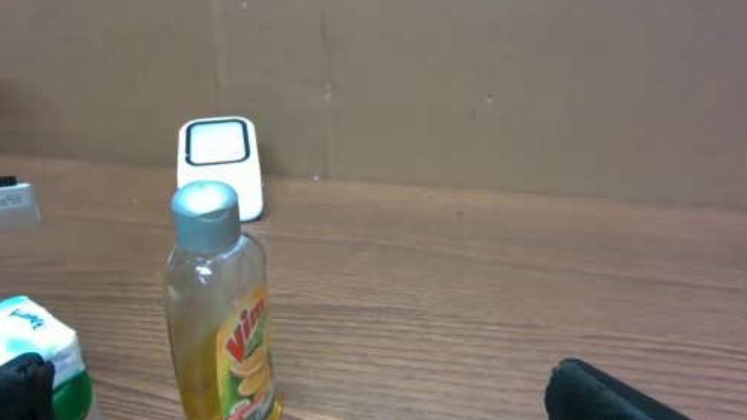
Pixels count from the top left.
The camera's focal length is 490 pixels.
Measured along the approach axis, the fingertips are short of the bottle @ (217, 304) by 121 mm.
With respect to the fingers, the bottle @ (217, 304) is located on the left.
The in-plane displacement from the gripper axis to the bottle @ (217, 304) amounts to 47 mm to the left and 71 mm down.
